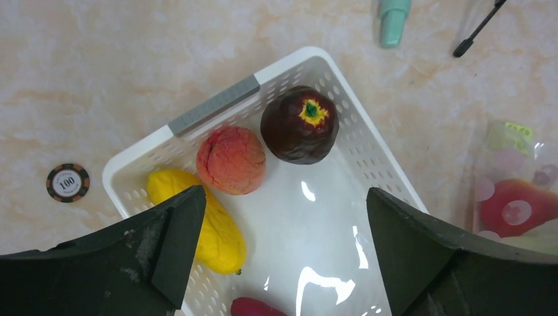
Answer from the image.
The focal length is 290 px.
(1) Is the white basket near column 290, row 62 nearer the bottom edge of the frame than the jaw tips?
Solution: no
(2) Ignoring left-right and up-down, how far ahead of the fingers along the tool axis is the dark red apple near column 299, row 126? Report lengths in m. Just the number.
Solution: 0.089
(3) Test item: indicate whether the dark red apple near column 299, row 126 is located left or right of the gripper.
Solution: right
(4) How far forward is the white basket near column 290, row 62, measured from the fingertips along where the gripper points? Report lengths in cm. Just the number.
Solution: 13.2
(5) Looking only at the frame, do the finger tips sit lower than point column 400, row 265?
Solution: no
